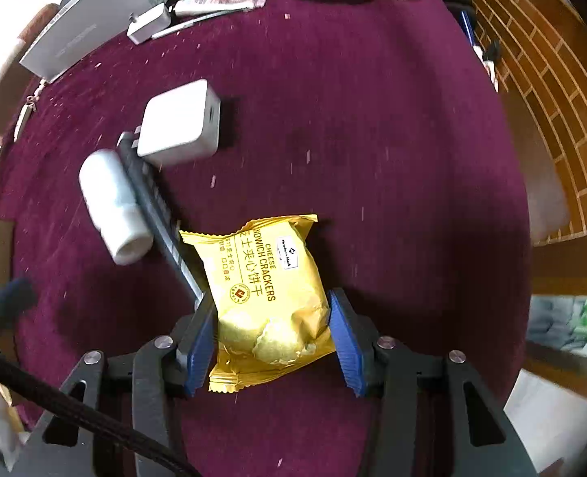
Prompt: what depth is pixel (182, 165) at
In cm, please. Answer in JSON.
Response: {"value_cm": 15.5}

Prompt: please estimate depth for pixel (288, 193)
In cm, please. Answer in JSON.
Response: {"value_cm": 14.1}

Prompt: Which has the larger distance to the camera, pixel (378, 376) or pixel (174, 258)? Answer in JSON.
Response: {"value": "pixel (174, 258)"}

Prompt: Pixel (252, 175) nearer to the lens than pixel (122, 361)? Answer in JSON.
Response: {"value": false}

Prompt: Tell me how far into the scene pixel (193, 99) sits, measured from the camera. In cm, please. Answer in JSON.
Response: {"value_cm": 13.5}

